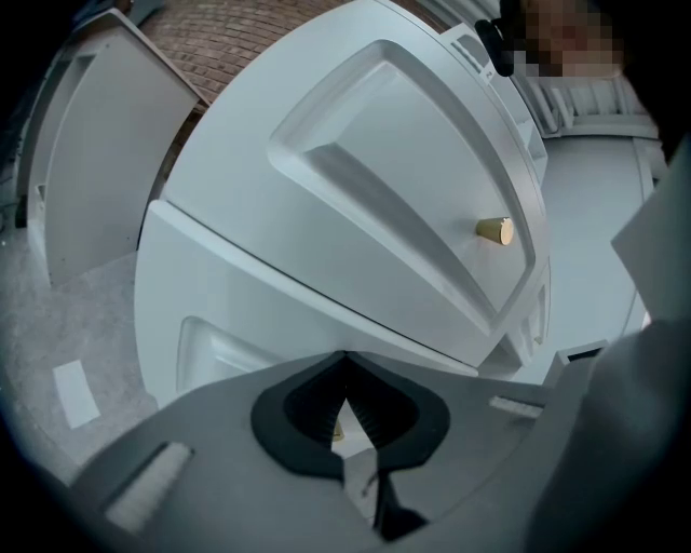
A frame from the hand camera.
Q: Find the distance between the spot at <358, 228> and the camera. Reply in plain English.
A: The z-distance from the camera to the spot at <358, 228> is 3.4 inches.
Q: depth from camera for the spot at <396, 317>
Reply in plain English.
A: Seen from the camera, the spot at <396, 317> lies at a depth of 4.4 inches.
Q: Please tell me the depth of the spot at <317, 260> as seen from the camera. Reply in plain English.
A: The camera depth at the spot at <317, 260> is 3.4 inches.
Q: Could you check which is nearer to the camera, the spot at <377, 169> or the spot at <348, 308>? Reply in plain English.
A: Between the spot at <377, 169> and the spot at <348, 308>, the one more in the foreground is the spot at <377, 169>.
